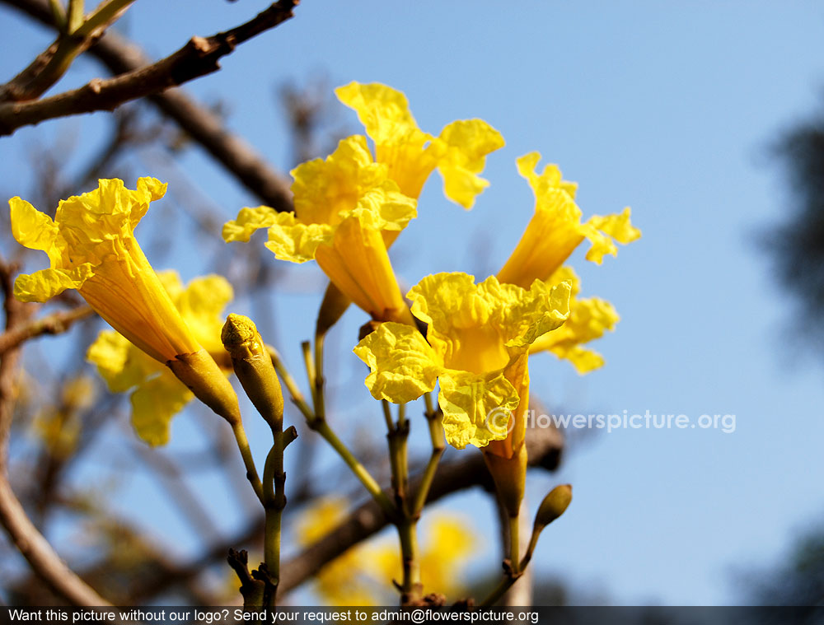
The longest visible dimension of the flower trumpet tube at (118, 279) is 62 millimetres.
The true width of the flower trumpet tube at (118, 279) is 35 millimetres.
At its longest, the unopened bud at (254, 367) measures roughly 24 millimetres.
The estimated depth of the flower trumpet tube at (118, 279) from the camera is 220 millimetres.
